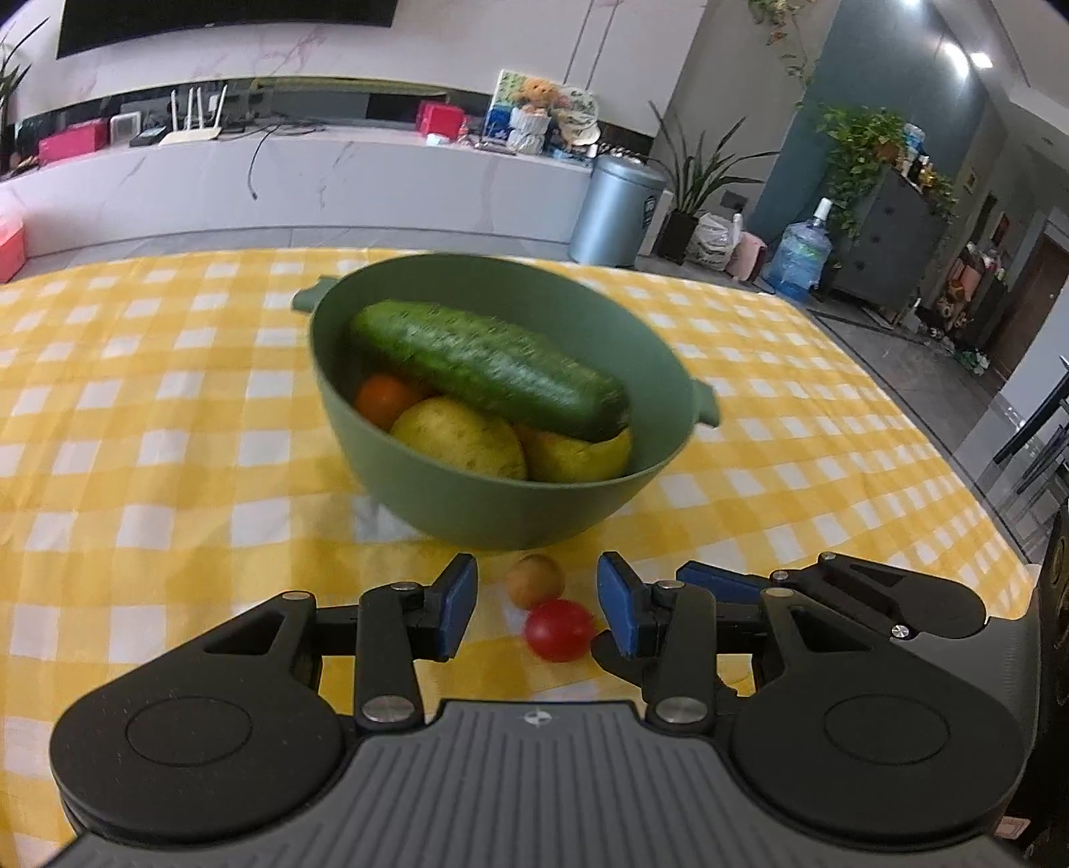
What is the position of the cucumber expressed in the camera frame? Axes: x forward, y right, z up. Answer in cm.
[19.4, -1.9, 3.1]
